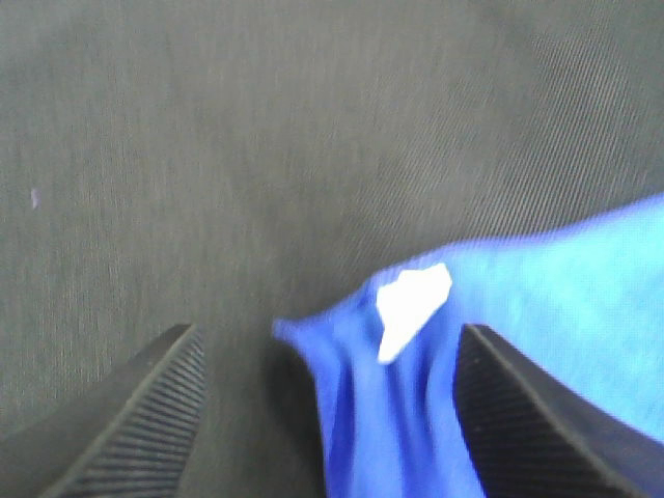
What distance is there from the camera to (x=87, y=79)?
0.955 ft

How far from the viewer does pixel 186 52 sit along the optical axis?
29.6cm

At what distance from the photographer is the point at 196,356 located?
0.11m

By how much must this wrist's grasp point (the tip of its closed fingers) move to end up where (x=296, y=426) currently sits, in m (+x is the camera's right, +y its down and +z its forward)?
(-0.012, 0.041, 0.066)

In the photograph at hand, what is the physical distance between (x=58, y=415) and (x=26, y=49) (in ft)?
0.98

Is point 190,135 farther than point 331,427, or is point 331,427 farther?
point 190,135

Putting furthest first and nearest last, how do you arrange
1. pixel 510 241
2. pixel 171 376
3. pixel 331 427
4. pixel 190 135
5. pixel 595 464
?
1. pixel 190 135
2. pixel 510 241
3. pixel 331 427
4. pixel 171 376
5. pixel 595 464

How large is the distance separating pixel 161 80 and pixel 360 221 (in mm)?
145

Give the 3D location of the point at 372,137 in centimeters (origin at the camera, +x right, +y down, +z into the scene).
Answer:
(2.1, -4.4, 25.4)

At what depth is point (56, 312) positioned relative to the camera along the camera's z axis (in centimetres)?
21.8

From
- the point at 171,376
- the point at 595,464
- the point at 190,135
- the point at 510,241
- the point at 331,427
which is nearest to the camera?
the point at 595,464

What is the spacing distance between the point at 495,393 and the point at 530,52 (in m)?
0.23

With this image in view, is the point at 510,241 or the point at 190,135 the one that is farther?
the point at 190,135

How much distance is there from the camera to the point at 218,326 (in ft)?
0.69

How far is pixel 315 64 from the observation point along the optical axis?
0.28 metres

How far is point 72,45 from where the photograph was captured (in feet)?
1.01

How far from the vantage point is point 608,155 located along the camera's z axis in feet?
0.78

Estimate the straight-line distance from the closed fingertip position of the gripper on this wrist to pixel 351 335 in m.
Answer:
0.08

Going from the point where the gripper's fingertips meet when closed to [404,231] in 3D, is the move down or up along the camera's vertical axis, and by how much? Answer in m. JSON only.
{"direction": "up", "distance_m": 0.029}

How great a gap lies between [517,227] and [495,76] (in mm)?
92

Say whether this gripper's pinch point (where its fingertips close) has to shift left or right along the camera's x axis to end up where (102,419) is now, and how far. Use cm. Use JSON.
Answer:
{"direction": "left", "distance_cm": 3.4}

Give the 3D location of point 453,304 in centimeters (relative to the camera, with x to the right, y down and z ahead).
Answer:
(4.9, 3.1, 20.3)

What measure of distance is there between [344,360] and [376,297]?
2.9cm

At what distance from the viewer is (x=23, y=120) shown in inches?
10.98

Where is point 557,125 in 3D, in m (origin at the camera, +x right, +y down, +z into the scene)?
(0.110, -0.049, 0.249)

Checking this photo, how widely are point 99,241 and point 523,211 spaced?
19.1cm

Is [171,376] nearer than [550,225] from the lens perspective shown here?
Yes
